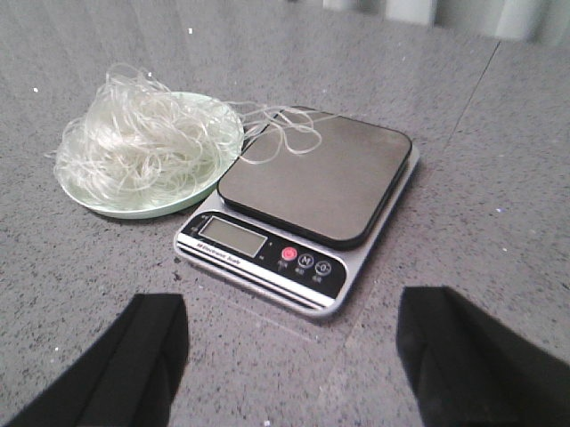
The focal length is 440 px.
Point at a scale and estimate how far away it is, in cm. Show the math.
Position in the image: (288, 229)
Opposite edges: (233, 164), (375, 239)
Size in pixels = √((375 - 233)² + (239 - 164)²) = 161 px
Real size ≈ 14.1 cm
Distance from the camera = focal length × real size / size in pixels = 440 × 14.1 / 161 = 38.5 cm
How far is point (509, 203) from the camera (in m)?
0.389
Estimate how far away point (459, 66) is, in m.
0.543
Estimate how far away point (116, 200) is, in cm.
39.4
